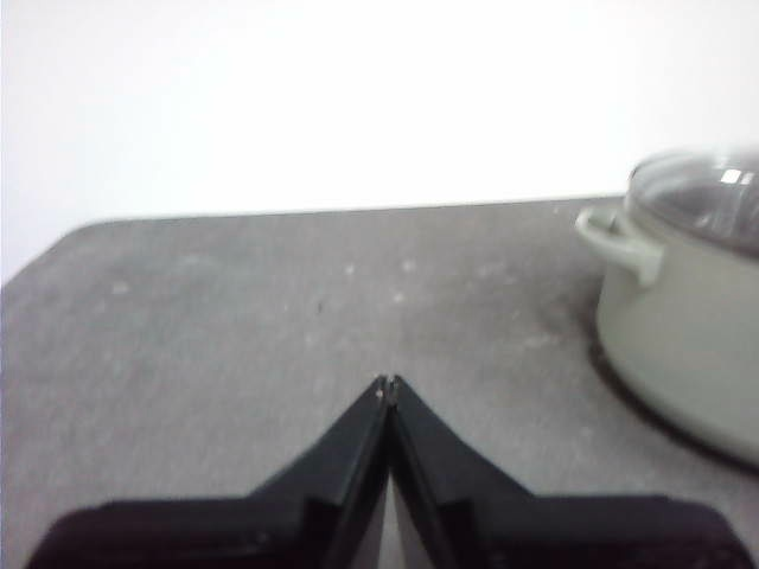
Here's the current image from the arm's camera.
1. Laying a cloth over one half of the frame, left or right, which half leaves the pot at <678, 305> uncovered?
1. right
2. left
2
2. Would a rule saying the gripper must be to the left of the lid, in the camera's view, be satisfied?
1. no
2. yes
2
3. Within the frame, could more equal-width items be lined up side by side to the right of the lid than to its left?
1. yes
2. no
2
